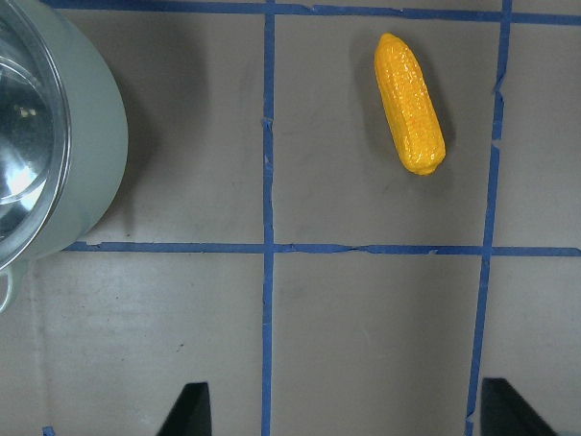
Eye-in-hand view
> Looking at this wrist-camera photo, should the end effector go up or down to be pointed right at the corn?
The gripper, to aim squarely at the corn, must move in the image up.
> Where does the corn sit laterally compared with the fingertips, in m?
The sideways correction needed to align the end effector with the corn is 0.080 metres to the right.
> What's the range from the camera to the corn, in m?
The range from the camera to the corn is 0.417 metres.
